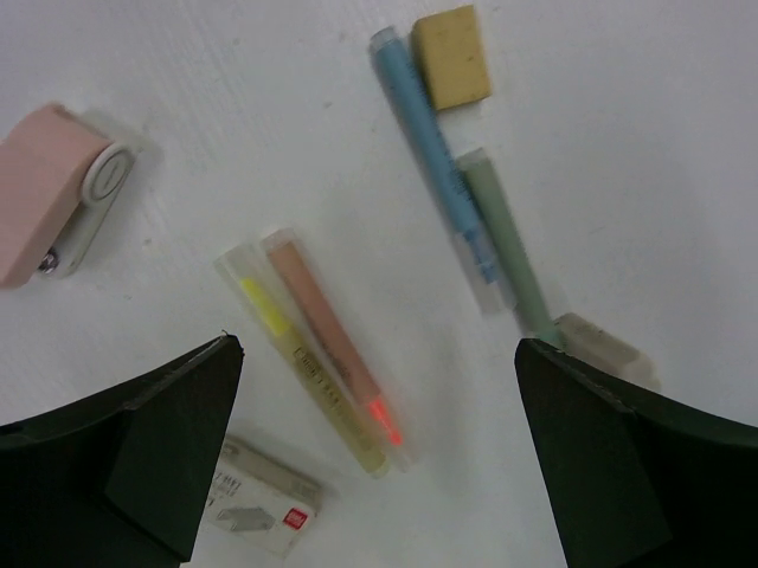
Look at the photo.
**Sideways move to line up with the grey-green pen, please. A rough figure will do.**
right: 39 millimeters

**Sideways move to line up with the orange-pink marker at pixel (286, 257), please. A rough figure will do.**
left: 36 millimeters

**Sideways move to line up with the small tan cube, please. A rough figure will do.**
right: 25 millimeters

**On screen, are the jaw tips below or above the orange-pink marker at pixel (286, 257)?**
below

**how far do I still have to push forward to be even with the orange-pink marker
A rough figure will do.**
47 millimeters

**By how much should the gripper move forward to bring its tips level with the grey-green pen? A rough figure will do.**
74 millimeters

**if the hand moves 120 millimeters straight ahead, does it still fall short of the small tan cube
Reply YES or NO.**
NO

